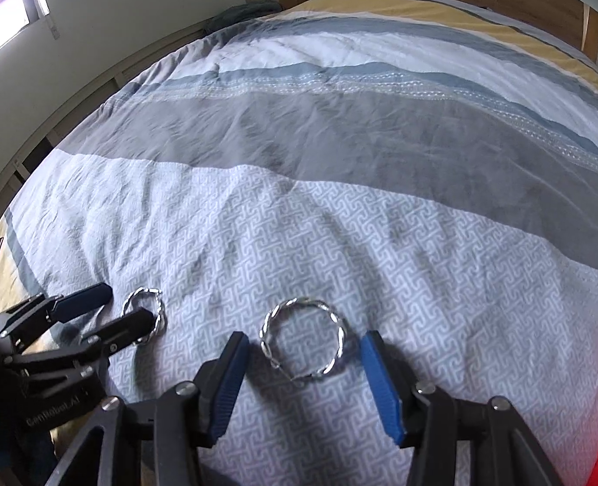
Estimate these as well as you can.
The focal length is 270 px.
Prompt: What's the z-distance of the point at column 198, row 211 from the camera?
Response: 181mm.

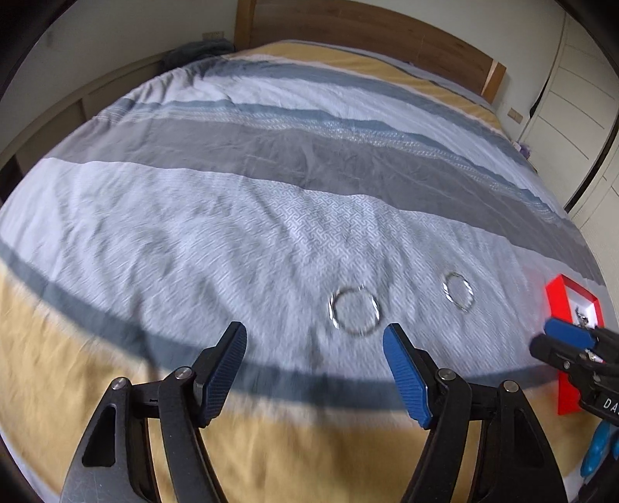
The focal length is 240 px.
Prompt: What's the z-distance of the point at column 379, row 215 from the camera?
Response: 230mm.

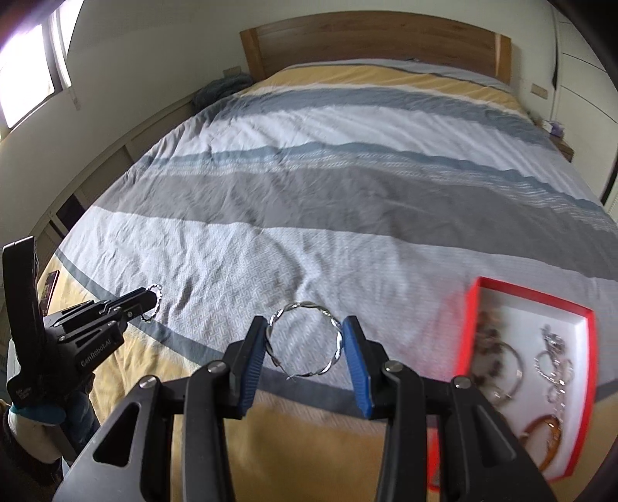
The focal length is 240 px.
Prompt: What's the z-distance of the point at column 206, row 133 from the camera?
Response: 715mm.

